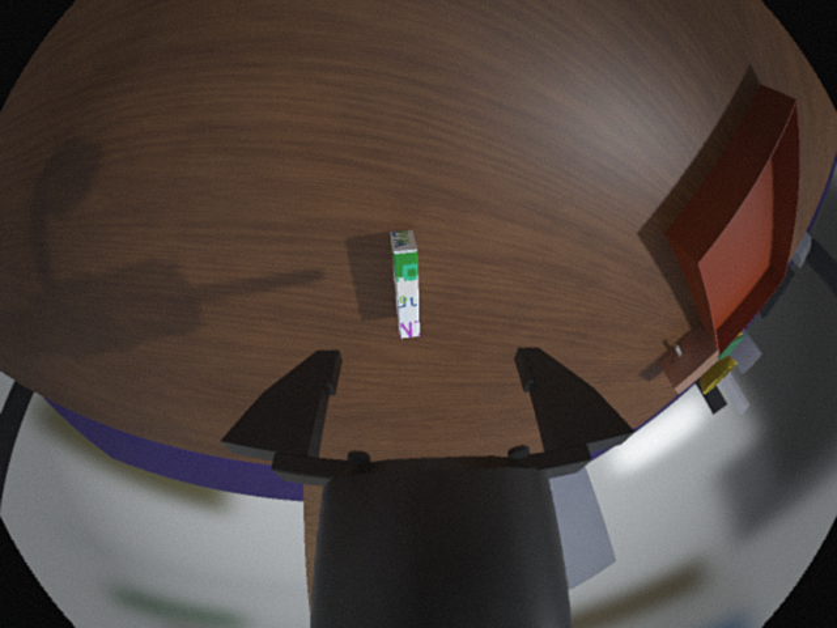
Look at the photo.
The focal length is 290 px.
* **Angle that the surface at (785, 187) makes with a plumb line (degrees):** 0
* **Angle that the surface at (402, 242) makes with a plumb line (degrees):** 0
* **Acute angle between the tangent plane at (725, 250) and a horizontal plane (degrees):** 0
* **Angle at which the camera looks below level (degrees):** 45
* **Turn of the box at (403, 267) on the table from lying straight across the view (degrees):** 89
